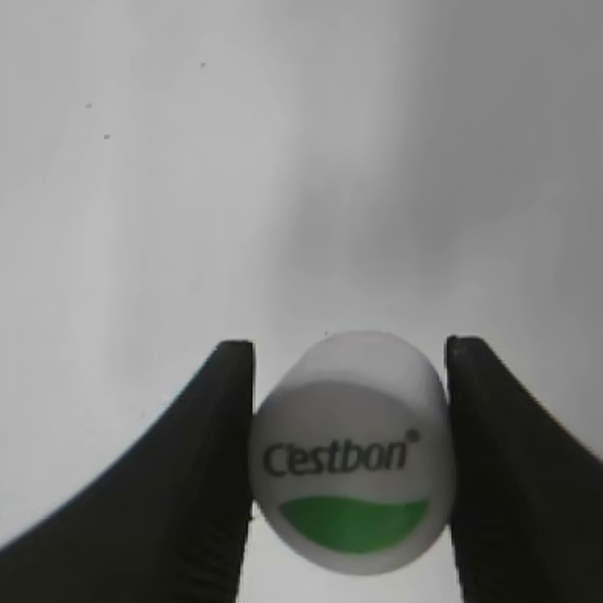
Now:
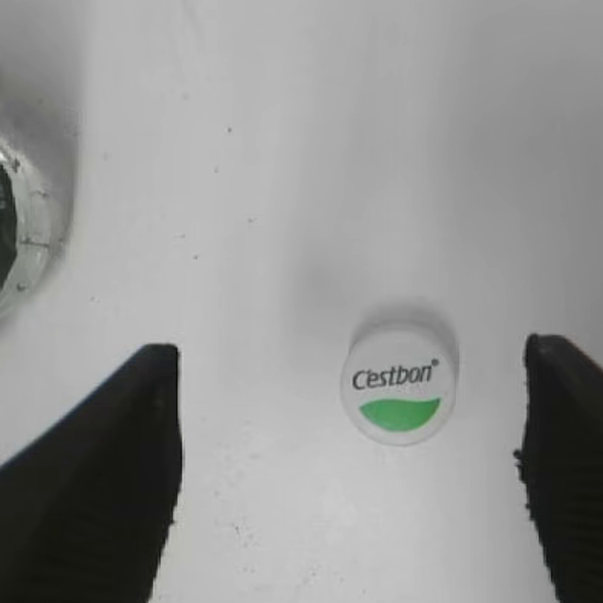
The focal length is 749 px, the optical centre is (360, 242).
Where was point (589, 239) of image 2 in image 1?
out of view
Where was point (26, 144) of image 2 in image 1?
out of view
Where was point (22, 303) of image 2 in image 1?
out of view
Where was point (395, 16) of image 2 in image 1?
out of view
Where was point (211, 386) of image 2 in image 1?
[133, 308]
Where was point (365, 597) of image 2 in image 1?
[317, 570]
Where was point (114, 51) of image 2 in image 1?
out of view
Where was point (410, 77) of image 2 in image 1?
out of view
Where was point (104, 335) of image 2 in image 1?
out of view
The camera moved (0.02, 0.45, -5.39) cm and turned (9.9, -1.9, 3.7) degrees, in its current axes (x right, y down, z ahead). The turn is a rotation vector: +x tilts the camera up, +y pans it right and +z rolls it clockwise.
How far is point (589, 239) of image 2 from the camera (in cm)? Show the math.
Same point in image 1: out of view, so can't triangulate
Depth ≈ 20.2 cm
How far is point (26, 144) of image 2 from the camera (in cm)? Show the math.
Same point in image 1: out of view, so can't triangulate
Depth ≈ 21.5 cm
